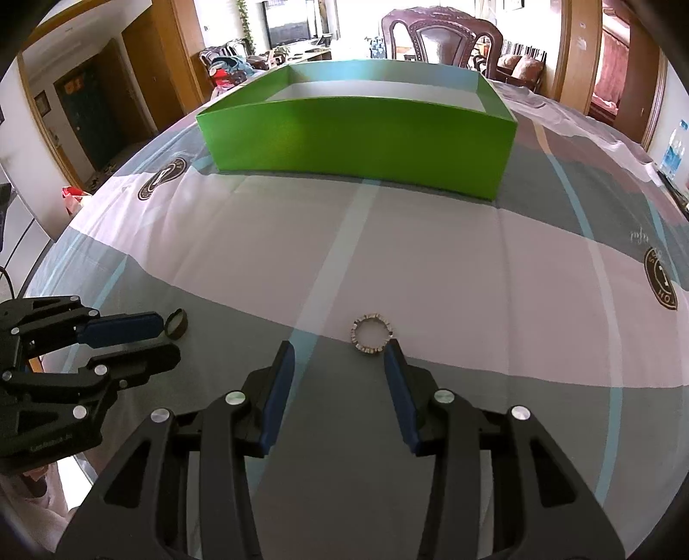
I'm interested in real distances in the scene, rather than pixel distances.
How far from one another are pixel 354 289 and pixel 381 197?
0.085 metres

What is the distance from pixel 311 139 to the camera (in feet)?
0.621

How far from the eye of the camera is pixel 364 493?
9.0cm

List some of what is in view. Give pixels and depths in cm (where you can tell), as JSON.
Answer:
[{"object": "dark ring", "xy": [176, 323]}, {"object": "wooden chair", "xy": [443, 41]}, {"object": "silver beaded ring", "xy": [372, 334]}, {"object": "striped tablecloth", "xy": [430, 258], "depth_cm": 15.8}, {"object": "green box", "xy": [357, 138], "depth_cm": 17.8}]

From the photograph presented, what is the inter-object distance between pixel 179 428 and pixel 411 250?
15.3 centimetres

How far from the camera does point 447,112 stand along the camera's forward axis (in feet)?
0.451

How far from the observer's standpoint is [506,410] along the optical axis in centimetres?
10.1

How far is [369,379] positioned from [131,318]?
142mm

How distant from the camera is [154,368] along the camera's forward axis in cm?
11.1

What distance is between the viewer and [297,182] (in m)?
0.217

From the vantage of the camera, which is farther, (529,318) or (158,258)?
(158,258)

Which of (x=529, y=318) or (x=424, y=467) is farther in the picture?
(x=529, y=318)

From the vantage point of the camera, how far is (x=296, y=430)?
4.34 inches

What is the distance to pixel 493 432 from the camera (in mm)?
62

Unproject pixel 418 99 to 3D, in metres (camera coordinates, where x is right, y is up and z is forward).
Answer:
(0.103, 0.238, 0.281)

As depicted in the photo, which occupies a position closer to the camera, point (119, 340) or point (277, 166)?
point (119, 340)

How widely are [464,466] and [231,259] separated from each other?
6.94 inches

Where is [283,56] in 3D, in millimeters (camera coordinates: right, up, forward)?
(-810, 3194, 2723)
